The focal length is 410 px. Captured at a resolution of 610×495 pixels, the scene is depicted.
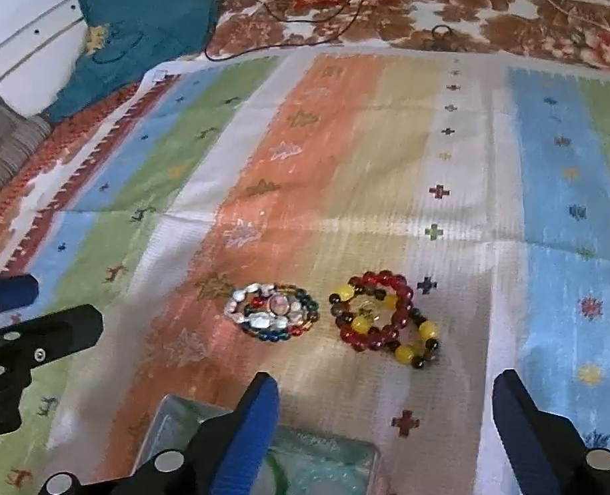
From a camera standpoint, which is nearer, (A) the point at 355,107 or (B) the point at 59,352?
(B) the point at 59,352

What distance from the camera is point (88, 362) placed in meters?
0.342

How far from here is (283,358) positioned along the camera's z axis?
31.3 centimetres

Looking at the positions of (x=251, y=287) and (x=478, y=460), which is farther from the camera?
(x=251, y=287)

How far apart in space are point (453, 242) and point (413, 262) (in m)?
0.041

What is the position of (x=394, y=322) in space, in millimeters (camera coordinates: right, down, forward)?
(65, 55, 293)

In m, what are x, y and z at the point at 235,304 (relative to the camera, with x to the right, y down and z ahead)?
(-0.061, 0.049, 0.353)

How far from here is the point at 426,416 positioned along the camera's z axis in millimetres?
253

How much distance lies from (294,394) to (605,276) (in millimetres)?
280

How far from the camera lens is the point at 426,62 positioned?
59.2cm

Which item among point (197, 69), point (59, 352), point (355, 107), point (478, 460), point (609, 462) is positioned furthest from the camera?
point (197, 69)

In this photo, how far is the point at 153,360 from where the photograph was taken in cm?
32.8

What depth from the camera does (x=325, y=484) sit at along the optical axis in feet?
0.769

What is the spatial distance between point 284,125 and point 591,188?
15.07 inches

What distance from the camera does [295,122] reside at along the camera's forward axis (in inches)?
20.87

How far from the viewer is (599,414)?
0.706 ft

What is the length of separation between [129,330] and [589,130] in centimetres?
57.5

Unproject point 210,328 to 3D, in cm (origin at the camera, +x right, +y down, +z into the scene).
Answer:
(-8.3, 6.8, 34.3)

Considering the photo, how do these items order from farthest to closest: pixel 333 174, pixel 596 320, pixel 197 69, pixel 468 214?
pixel 197 69 → pixel 333 174 → pixel 468 214 → pixel 596 320

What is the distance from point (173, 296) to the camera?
0.376m

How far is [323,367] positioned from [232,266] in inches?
5.54

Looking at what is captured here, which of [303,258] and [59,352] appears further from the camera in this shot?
[303,258]

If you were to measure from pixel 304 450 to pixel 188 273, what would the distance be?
21.6cm
